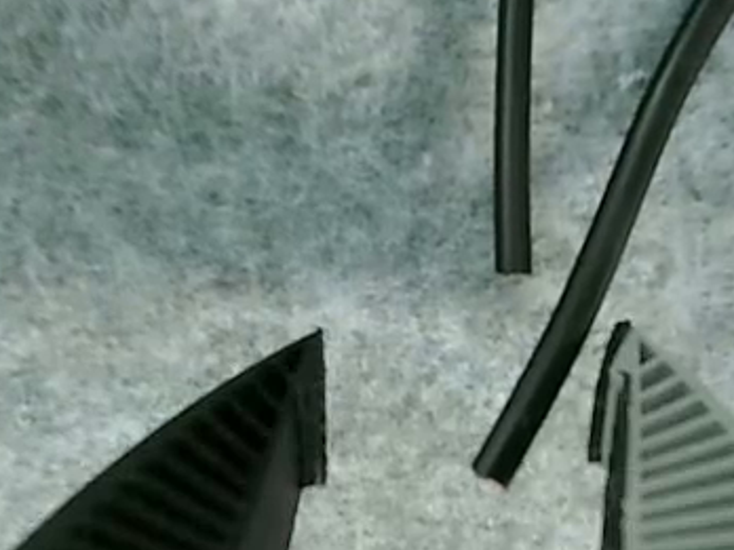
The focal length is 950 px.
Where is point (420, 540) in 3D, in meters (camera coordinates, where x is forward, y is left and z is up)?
(0.152, -0.008, -0.042)

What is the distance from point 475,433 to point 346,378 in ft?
0.070

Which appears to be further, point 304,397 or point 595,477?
point 595,477

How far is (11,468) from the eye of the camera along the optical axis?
0.494ft

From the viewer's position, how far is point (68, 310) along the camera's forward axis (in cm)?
14.0

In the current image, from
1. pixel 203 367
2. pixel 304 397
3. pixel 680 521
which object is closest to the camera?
pixel 680 521

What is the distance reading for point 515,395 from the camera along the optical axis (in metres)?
0.124

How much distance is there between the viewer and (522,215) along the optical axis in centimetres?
11.6

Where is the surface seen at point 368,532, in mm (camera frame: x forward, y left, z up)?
(152, 0, -40)

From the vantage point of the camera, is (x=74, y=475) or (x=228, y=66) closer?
(x=228, y=66)

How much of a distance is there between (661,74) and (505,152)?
0.024 m

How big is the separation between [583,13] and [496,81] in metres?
0.016

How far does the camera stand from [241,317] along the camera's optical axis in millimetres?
139

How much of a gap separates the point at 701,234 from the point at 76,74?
88 mm

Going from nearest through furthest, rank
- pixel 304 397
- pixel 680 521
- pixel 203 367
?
pixel 680 521, pixel 304 397, pixel 203 367

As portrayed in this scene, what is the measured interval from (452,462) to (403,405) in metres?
0.012

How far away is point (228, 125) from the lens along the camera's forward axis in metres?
0.129

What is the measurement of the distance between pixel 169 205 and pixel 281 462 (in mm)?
42

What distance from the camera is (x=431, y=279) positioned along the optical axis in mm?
136

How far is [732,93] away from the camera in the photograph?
0.408 ft

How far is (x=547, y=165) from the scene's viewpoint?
0.129 metres

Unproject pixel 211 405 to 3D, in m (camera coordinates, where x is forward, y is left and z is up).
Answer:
(0.112, 0.018, -0.015)

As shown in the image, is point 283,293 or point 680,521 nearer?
point 680,521
